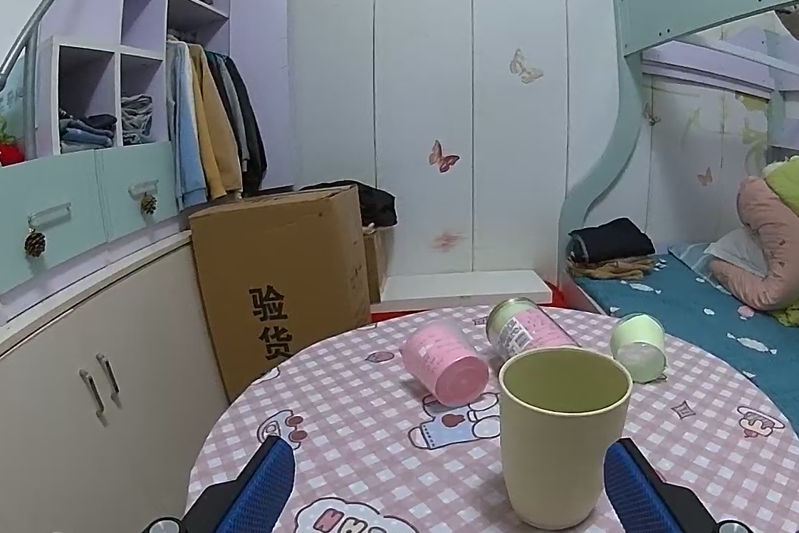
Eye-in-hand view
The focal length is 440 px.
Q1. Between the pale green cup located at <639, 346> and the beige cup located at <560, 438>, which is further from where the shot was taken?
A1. pale green cup

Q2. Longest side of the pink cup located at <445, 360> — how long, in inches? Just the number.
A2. 3.4

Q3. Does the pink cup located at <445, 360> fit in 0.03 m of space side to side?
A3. no

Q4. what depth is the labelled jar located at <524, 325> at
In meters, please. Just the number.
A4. 0.411

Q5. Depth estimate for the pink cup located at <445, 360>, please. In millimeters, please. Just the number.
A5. 385

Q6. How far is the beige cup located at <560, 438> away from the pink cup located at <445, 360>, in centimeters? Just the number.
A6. 17.8

